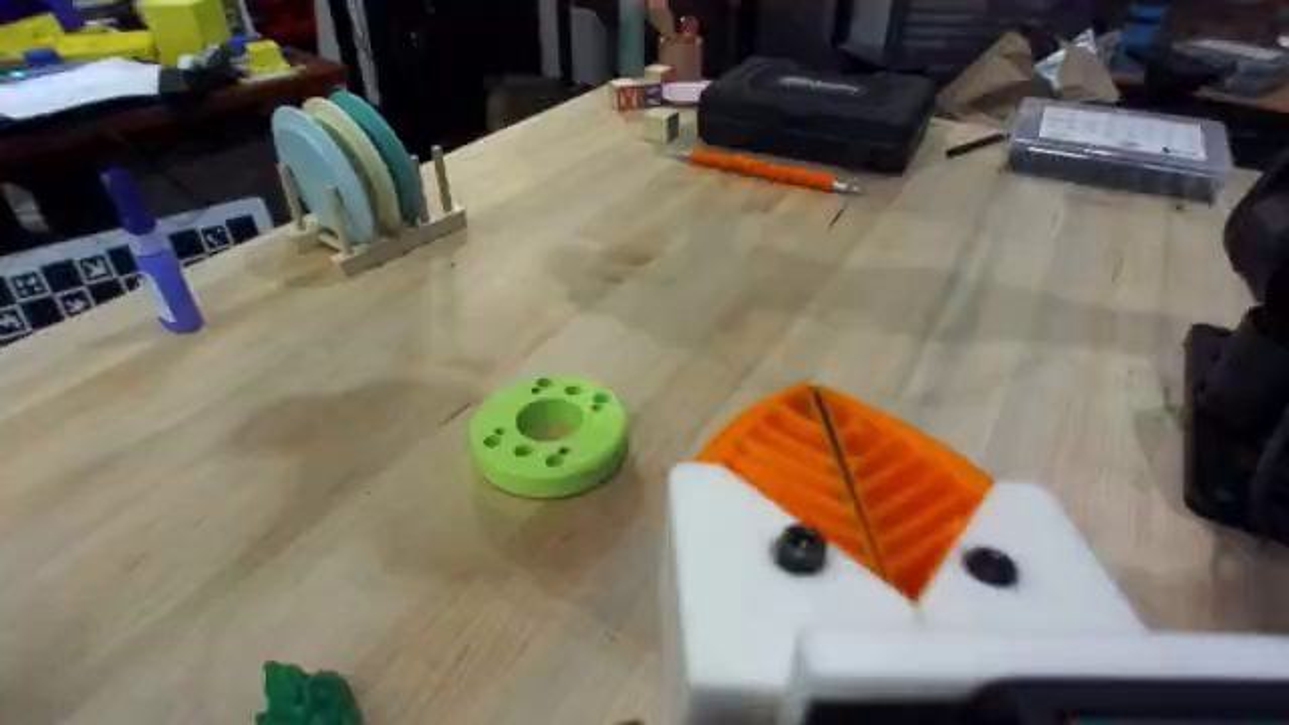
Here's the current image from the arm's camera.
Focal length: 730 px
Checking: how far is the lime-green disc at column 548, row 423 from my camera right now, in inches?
About 17.1 inches
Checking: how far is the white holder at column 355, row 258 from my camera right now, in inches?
About 23.1 inches
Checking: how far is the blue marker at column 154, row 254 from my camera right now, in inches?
About 19.4 inches
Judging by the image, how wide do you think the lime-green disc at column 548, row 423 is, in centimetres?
About 8.6 centimetres
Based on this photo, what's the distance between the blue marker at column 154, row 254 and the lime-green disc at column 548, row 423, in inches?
About 11.7 inches
